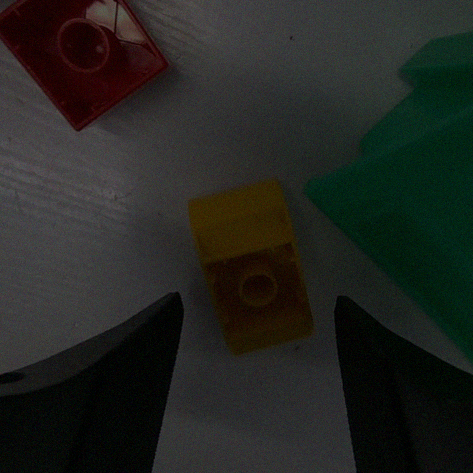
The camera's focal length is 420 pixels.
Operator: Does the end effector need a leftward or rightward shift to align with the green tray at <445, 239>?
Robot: right
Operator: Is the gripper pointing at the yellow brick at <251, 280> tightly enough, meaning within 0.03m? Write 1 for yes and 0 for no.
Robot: 1
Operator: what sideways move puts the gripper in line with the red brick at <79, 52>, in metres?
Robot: left by 0.047m
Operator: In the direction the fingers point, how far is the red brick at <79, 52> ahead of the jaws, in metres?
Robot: approx. 0.031m
